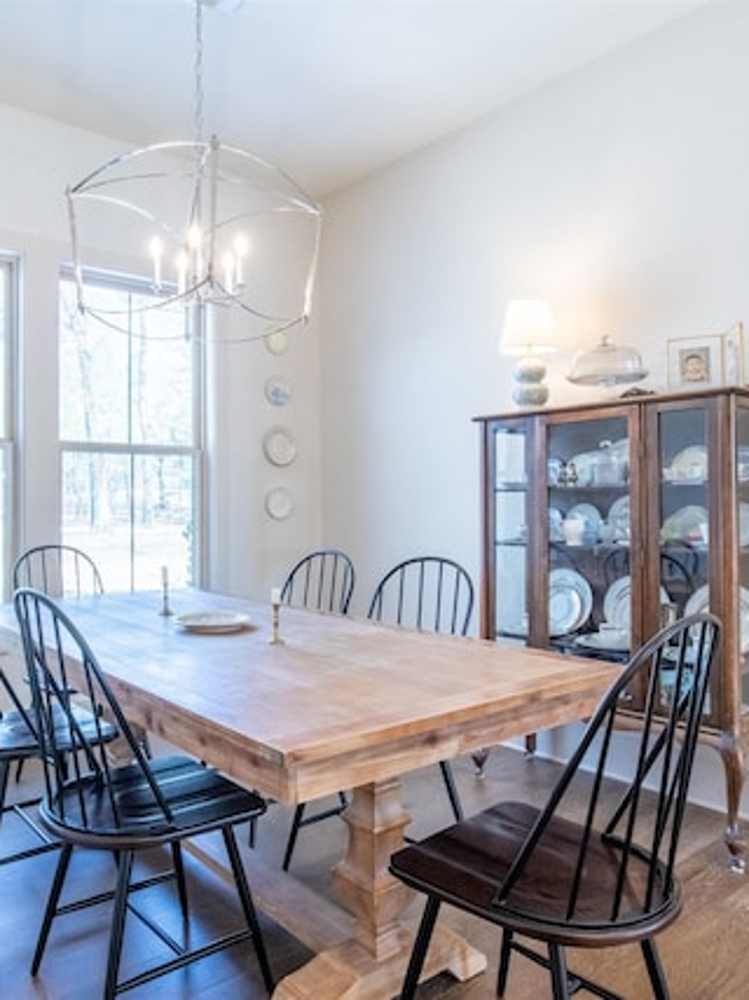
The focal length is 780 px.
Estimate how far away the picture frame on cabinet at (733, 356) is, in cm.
289.5
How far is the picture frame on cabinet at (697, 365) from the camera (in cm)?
292.8
